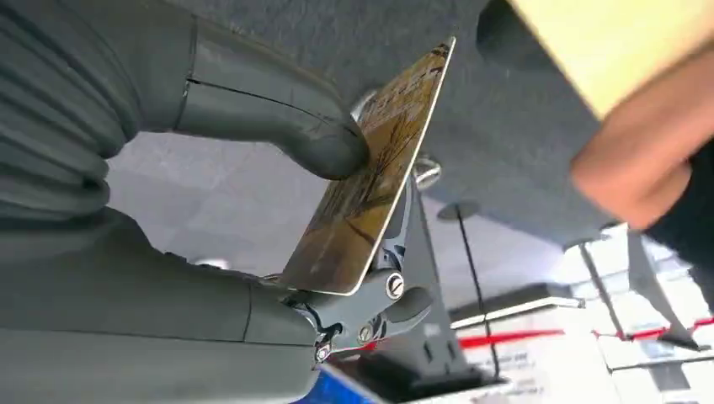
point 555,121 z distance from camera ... 168.6cm
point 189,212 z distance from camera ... 200.2cm
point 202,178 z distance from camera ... 173.7cm
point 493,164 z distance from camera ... 196.5cm
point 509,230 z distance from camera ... 289.4cm
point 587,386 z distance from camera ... 424.4cm
